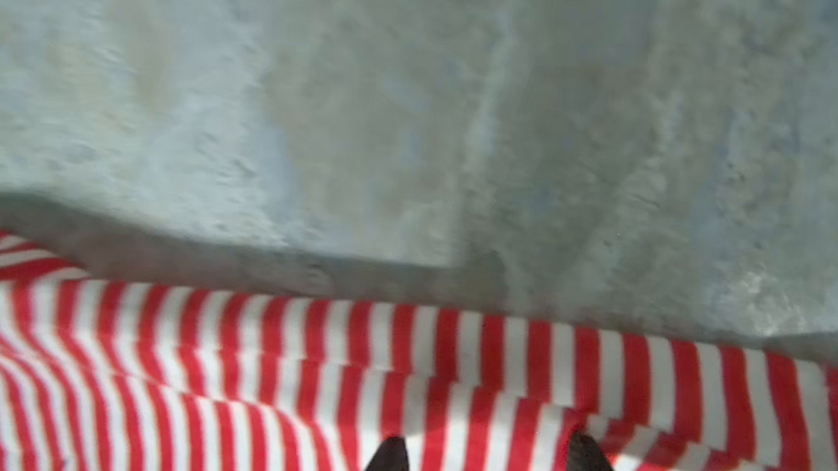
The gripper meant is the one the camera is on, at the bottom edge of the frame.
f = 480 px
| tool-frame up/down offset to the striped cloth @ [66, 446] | Down 0.030 m. |
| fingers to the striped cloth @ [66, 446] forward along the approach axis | 0.027 m. |
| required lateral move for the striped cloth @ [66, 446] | Left. |
